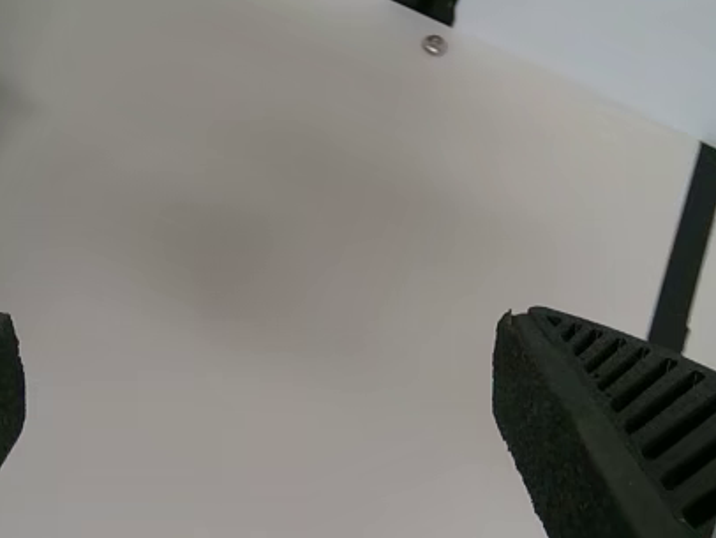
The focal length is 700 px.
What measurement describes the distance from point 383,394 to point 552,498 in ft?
0.738

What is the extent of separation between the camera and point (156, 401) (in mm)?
295

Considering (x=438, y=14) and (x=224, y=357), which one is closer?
(x=224, y=357)

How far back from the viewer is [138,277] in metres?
0.316

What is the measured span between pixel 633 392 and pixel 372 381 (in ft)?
0.750

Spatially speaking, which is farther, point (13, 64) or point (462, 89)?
point (462, 89)

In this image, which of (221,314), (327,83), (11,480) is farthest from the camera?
(327,83)

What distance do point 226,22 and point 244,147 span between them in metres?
0.082

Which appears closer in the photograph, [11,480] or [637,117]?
[11,480]

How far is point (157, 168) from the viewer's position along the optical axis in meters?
0.340

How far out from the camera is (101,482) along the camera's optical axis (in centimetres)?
27.8

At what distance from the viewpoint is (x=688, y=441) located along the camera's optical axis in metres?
0.081

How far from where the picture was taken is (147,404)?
0.294 meters

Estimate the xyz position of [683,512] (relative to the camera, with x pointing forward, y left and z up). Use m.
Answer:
(0.072, -0.033, -0.025)

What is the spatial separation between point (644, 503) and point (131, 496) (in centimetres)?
25.0

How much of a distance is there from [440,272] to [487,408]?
0.069 m

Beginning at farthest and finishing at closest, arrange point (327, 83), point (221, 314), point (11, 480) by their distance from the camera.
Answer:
point (327, 83)
point (221, 314)
point (11, 480)

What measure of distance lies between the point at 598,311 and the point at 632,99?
0.131 meters

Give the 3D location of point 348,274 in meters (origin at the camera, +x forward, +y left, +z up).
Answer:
(0.336, 0.005, -0.003)

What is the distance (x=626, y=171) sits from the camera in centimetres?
38.9

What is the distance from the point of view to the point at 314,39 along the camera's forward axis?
1.276 ft

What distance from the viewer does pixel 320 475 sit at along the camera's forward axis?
0.296 meters

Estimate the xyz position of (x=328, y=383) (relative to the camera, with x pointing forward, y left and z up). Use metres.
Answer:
(0.313, 0.014, -0.052)
